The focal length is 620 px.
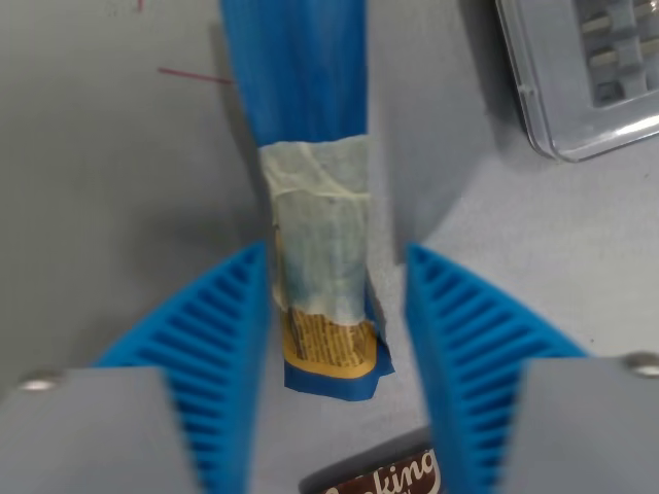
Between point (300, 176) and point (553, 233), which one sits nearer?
point (300, 176)

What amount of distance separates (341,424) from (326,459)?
0.018 meters

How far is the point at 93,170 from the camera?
0.205 m

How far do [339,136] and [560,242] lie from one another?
4.10 inches

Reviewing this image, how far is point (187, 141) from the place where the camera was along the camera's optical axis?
0.659ft

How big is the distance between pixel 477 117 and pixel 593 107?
35 millimetres

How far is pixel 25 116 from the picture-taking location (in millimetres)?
198

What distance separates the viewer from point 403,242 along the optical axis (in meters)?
0.214

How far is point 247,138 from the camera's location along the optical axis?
20.1 cm

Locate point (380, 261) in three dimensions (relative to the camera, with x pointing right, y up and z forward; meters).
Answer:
(0.017, -0.003, 0.217)

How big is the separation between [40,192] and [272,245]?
0.255ft

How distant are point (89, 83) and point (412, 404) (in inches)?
6.28

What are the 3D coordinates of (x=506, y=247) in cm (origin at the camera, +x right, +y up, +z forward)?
(6.0, 0.2, 21.5)

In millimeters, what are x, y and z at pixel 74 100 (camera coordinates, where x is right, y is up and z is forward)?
(-81, 48, 196)

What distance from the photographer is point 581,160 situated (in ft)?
0.600

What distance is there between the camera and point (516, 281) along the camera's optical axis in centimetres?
22.0

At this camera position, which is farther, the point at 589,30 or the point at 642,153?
the point at 642,153

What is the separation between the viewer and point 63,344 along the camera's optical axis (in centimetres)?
22.9

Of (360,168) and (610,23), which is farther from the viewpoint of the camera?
(610,23)

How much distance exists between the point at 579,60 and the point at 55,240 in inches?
6.88

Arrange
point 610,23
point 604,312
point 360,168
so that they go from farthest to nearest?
point 604,312 → point 610,23 → point 360,168

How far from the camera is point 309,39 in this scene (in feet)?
0.459

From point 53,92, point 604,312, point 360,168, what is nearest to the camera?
point 360,168
